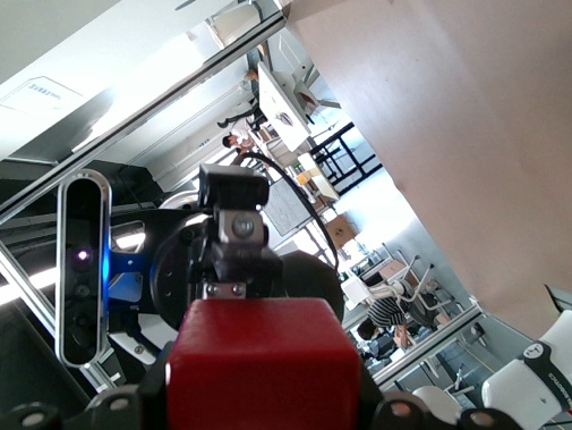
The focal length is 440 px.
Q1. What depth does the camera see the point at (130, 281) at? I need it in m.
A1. 0.264 m

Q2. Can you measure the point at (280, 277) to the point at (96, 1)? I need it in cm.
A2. 278.1 cm

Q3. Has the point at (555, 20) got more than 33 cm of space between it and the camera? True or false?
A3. true

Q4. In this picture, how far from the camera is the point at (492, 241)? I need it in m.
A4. 1.016 m

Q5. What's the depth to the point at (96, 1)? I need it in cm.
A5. 245.5 cm

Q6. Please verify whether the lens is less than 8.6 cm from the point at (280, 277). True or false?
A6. false

